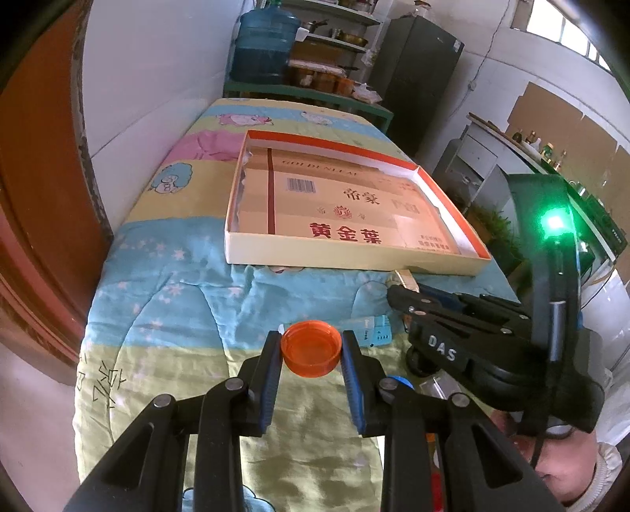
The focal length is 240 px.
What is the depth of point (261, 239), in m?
0.165
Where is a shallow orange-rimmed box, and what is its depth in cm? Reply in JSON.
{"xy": [296, 187], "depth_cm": 26.7}
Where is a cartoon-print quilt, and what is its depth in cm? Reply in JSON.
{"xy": [176, 319], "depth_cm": 14.3}
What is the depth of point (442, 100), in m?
1.638
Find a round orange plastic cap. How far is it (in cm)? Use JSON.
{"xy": [311, 344], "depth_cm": 11.9}
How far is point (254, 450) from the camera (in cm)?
10.6
